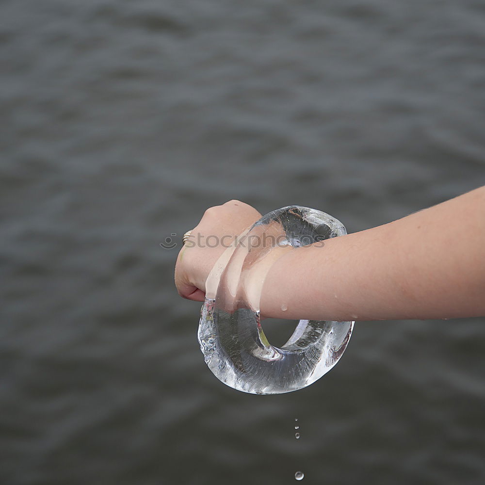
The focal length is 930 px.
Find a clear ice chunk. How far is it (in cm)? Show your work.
Location: (241, 313)
Edge pixels: (256, 393), (283, 207)
Apparent size = sqrt((283 - 256)**2 + (393 - 207)**2) = 188 px
Physical size ~ 16.0 cm
Distance from the camera = focal length * physical size / apparent size = 930 * 16.0 / 188 = 79.1 cm
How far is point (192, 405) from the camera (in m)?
1.083
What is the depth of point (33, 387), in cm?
110.5
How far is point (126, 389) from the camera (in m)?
1.099
